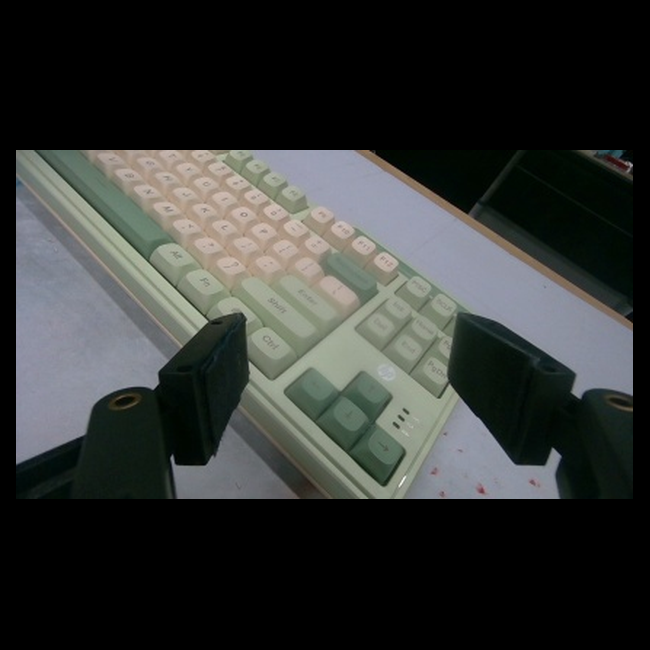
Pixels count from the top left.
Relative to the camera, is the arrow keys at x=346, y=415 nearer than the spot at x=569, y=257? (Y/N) Y
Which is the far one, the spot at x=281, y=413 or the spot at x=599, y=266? the spot at x=599, y=266
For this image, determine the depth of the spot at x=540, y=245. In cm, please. roughly 141.9 cm
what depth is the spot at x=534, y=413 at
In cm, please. roughly 7.0 cm
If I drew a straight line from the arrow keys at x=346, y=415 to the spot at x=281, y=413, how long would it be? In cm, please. roughly 2.8 cm
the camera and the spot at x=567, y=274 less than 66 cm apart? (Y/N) N
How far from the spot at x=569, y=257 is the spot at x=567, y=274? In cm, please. roughly 7.6 cm
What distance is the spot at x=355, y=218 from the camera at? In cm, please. roughly 31.7 cm
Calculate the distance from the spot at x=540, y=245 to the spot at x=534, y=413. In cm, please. roughly 168.4 cm
